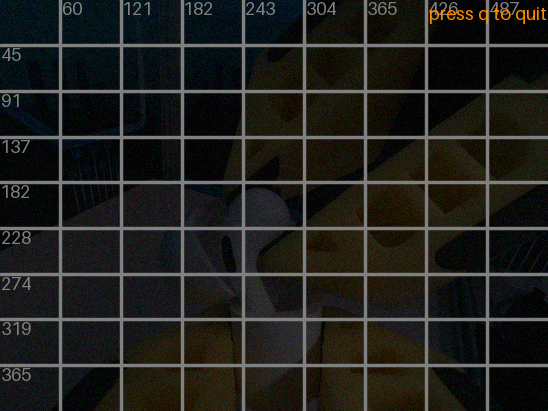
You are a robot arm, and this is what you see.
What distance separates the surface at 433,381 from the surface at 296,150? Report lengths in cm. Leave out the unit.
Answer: 5.4
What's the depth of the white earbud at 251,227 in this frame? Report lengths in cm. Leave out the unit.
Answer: 7.0
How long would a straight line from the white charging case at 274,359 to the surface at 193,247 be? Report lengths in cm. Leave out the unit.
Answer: 2.9
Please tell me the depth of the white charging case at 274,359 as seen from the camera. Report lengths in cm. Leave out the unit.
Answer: 6.8
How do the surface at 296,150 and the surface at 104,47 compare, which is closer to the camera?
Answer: surface at 296,150
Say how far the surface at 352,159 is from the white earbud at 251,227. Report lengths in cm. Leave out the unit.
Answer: 4.8
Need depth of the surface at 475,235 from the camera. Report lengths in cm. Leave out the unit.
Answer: 5.7
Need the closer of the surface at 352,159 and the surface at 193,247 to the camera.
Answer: surface at 193,247
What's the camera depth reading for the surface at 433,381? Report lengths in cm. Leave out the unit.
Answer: 6.1
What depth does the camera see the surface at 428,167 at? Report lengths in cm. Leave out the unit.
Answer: 6.5
